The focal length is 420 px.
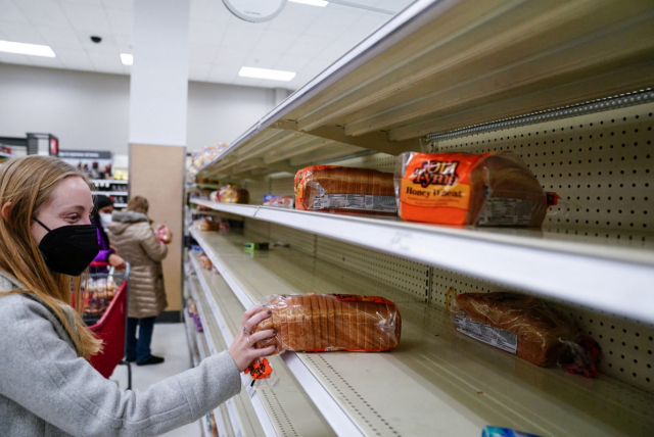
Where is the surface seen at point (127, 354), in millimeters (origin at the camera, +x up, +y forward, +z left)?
(-1393, 4246, 2040)

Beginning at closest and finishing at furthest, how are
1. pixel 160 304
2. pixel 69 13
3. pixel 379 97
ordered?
1. pixel 379 97
2. pixel 160 304
3. pixel 69 13

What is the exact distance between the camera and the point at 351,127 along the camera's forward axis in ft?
5.71

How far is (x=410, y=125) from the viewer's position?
1592mm

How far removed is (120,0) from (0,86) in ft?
17.7

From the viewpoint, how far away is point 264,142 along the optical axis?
239 cm

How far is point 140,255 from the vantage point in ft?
13.9

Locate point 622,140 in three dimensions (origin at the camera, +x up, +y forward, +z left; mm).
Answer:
(191, 1015, -722)

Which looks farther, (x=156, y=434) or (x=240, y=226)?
(x=240, y=226)

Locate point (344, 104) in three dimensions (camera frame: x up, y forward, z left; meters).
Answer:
(0.38, 1.40, -0.06)

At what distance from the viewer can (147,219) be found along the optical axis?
4.34 meters

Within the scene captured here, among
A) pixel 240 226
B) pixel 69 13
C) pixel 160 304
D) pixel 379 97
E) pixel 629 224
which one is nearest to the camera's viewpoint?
pixel 629 224

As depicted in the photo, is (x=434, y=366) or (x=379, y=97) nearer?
(x=434, y=366)

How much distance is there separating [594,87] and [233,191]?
3.05 metres

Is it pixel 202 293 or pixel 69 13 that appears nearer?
pixel 202 293

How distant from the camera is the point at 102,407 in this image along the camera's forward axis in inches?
39.6

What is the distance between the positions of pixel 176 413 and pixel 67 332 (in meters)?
0.38

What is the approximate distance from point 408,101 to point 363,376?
2.70 ft

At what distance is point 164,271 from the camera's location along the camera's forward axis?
5656 millimetres

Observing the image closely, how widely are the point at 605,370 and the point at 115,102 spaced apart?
1118 centimetres

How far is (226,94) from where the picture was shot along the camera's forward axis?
35.2 feet

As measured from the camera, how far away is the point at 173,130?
18.4ft

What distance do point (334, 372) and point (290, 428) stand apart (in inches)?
18.3
